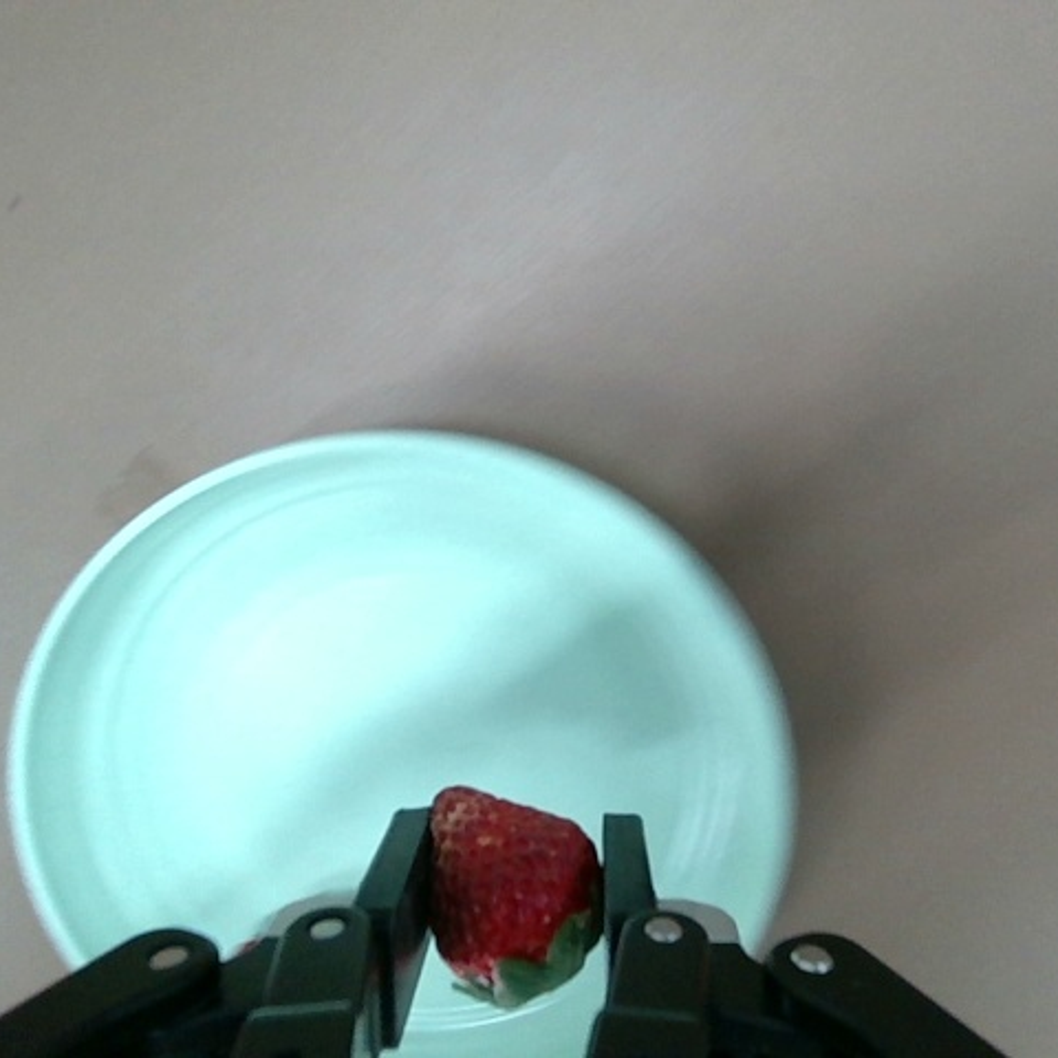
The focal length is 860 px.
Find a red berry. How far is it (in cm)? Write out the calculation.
Location: (512, 891)
Edges: (516, 803), (516, 1006)
Size in the image = 1006 - 803 = 203 px
Physical size ≈ 3.2 cm
Distance from the camera = focal length * physical size / size in the image = 860 * 3.2 / 203 = 13.6 cm
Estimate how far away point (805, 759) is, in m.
0.242
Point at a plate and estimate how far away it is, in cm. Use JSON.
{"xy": [296, 664], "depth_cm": 23.0}
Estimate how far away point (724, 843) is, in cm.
22.9
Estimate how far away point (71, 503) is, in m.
0.227
